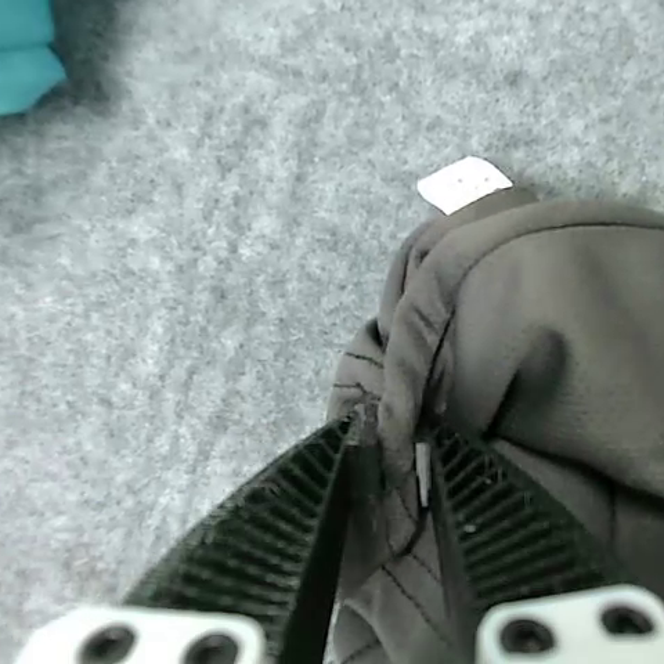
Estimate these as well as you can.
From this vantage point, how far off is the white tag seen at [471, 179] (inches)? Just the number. 5.4
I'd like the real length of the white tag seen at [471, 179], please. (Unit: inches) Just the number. 0.7
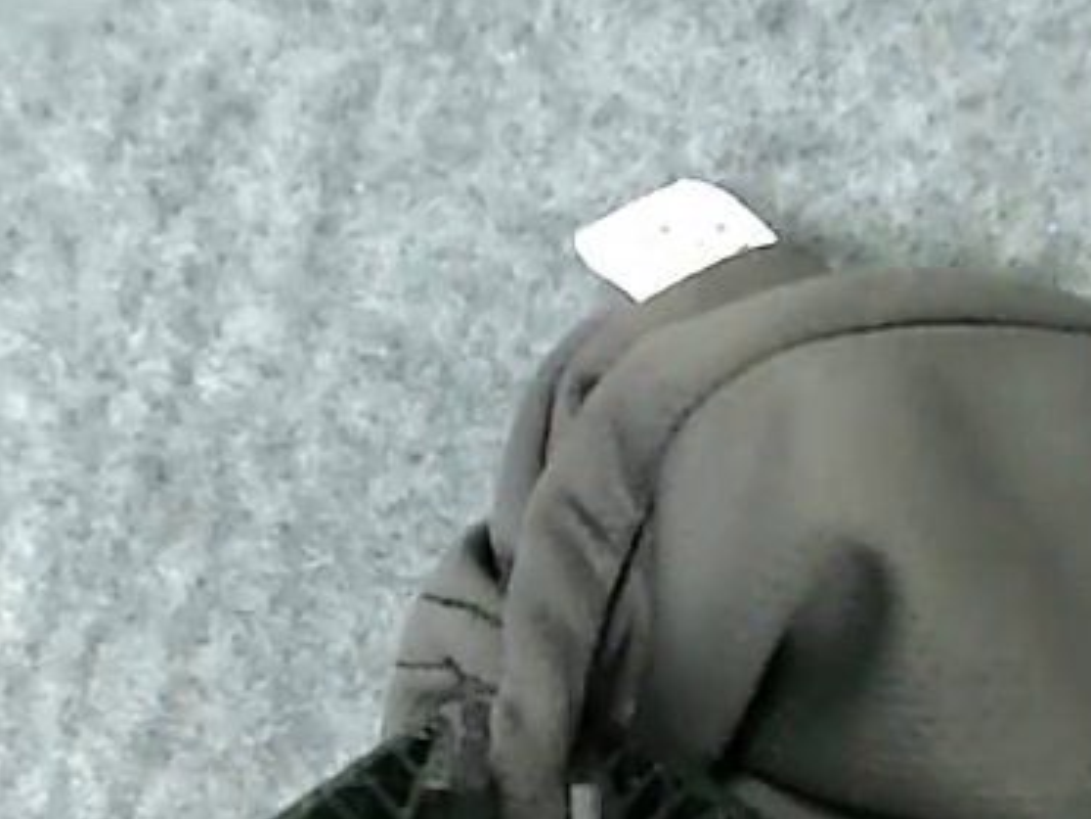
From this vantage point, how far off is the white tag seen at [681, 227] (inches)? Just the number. 5.4
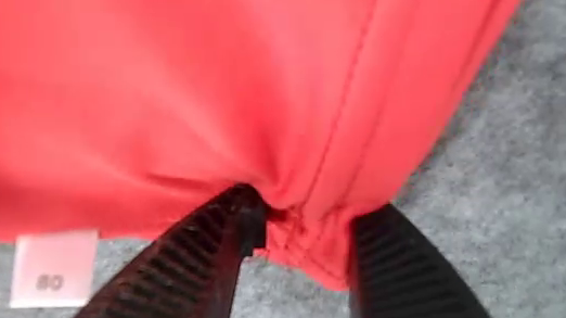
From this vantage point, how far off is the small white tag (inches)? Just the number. 5.1
